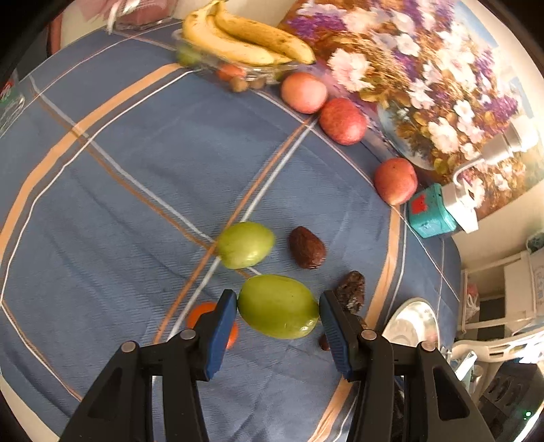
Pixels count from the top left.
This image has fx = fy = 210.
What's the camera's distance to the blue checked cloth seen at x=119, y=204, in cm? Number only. 14.6
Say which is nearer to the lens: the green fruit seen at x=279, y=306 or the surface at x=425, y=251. green fruit seen at x=279, y=306
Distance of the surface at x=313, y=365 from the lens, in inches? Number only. 7.4
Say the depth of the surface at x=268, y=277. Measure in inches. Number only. 4.7
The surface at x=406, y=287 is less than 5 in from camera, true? No
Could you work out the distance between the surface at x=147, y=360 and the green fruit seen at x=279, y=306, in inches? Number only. 2.8
